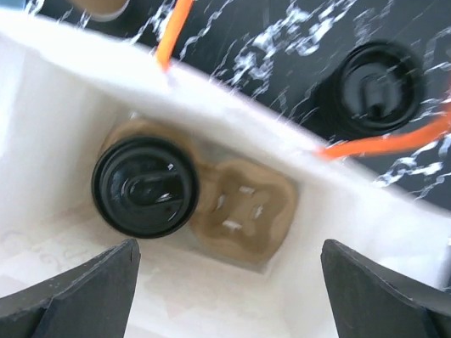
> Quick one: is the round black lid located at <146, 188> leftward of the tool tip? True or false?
True
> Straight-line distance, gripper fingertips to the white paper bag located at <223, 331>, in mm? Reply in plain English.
The white paper bag located at <223, 331> is located 89mm from the end effector's fingertips.
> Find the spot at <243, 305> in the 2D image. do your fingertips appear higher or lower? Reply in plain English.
The fingertips are higher in the 2D image.
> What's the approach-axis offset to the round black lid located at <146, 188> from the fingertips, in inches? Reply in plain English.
Ignoring sideways offset, the round black lid located at <146, 188> is ahead of the fingertips along the gripper's pointing direction by 4.1in.
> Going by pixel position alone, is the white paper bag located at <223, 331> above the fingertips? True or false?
False.
